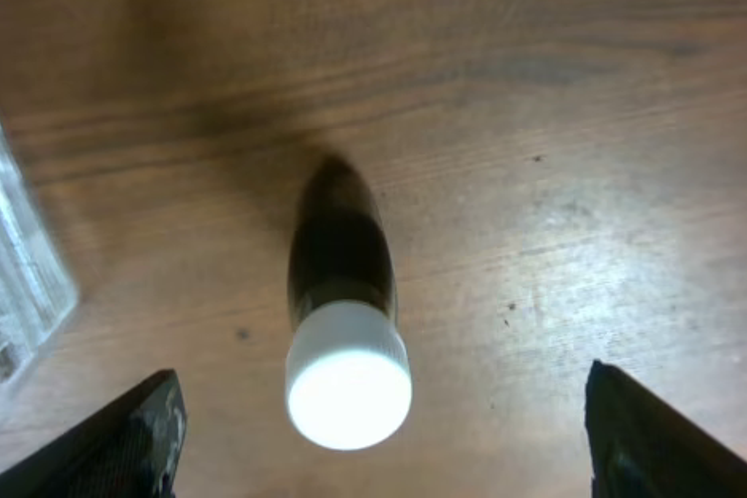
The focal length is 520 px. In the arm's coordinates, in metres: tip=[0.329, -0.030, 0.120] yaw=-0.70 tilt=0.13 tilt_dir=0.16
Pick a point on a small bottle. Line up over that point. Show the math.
Small bottle: at (346, 368)
Going straight down, the gripper lands at: (355, 321)
Error right in the picture ≈ -0.002 m
Error up in the picture ≈ -0.007 m
Picture right, in the arm's axes = (cos(yaw), sin(yaw)) = (cos(-0.70), sin(-0.70)) = (0.765, -0.644)
Picture up, in the arm's axes = (-sin(yaw), cos(yaw)) = (0.644, 0.765)
Move = error right × picture right + error up × picture up = -0.002 × (0.765, -0.644) + (-0.007) × (0.644, 0.765) = (-0.006, -0.004) m
Goal = tip + move = (0.329, -0.030) + (-0.006, -0.004) = (0.323, -0.034) m
Distance to move = √((-0.006)² + (-0.004)²) = 0.007 m
Already lined up (within 0.02 m)? 0.007 < 0.02, so yes
